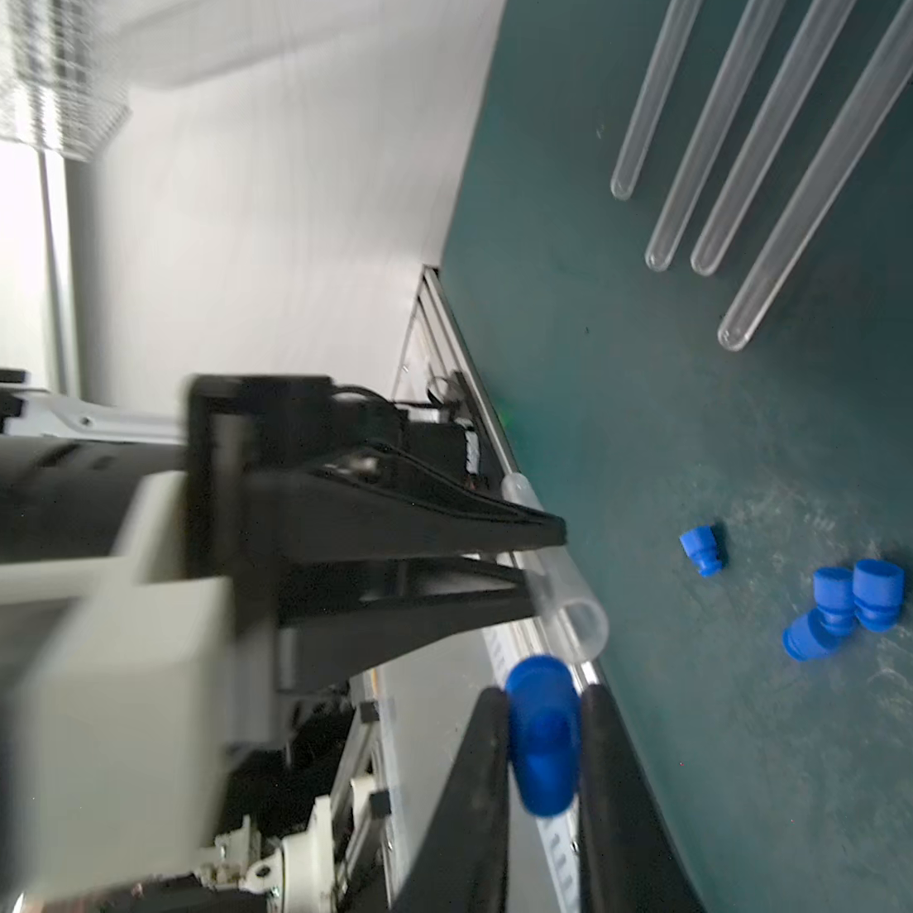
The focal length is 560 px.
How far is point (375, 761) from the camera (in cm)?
75.0
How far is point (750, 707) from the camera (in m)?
0.249
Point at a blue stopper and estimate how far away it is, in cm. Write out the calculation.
Pixel: (545, 738)
Opposite edges: (510, 739), (580, 733)
Apparent span = √((580 − 510)² + (739 − 733)²) = 70 px
True span ≈ 1.1 cm
Depth = focal length × true span ÷ apparent span = 560 × 1.1 ÷ 70 = 8.8 cm
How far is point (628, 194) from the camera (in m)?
0.361
